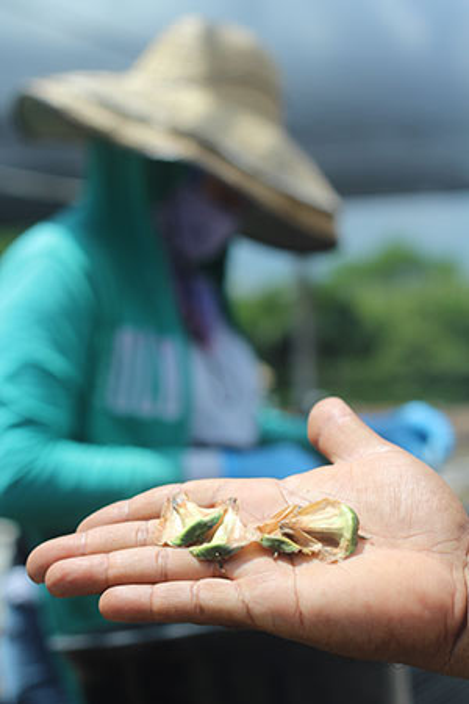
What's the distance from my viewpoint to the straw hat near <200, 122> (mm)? The depth is 1132 millimetres.
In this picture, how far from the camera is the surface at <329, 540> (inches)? Its depth is about 28.4 inches.
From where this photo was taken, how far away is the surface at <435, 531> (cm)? The surface at <435, 531> sits about 72.2 centimetres away.
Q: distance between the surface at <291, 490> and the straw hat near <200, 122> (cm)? Estimated: 52.8 centimetres.
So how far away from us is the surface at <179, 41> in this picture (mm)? Estimated at 1204 millimetres.
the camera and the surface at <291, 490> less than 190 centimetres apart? yes
